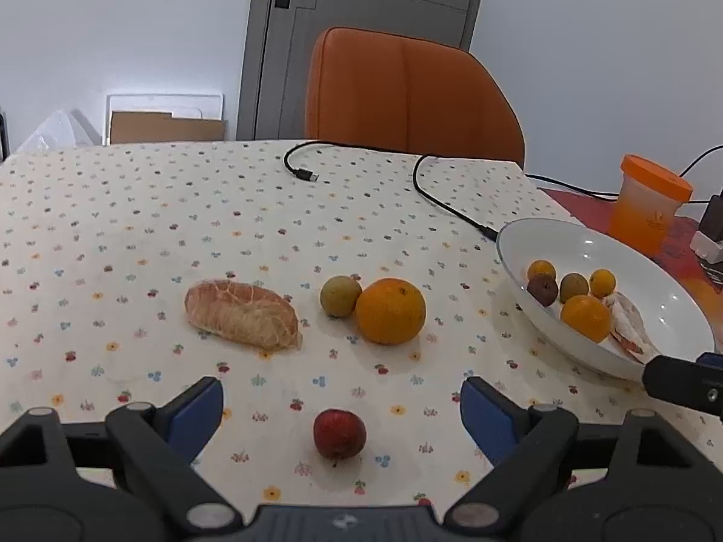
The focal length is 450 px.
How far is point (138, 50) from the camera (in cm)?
140.8
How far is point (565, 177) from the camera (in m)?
1.21
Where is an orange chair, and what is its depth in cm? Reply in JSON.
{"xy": [409, 97], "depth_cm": 74.8}
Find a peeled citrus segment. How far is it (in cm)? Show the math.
Position in the image: (243, 316)
Opposite edges: (235, 343), (251, 285)
Span in pixels = √((251 − 235)² + (343 − 285)²) = 60 px
Real span ≈ 3.6 cm
Distance = focal length × real span / span in pixels = 450 × 3.6 / 60 = 27.0 cm
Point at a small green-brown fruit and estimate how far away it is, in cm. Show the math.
Position in the image: (341, 297)
Opposite edges: (332, 317), (346, 276)
Span in pixels = √((346 − 332)² + (317 − 276)²) = 43 px
Real span ≈ 2.7 cm
Distance = focal length × real span / span in pixels = 450 × 2.7 / 43 = 28.3 cm
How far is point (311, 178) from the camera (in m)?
0.47
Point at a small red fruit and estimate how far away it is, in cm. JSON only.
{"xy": [340, 434], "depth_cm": 19.1}
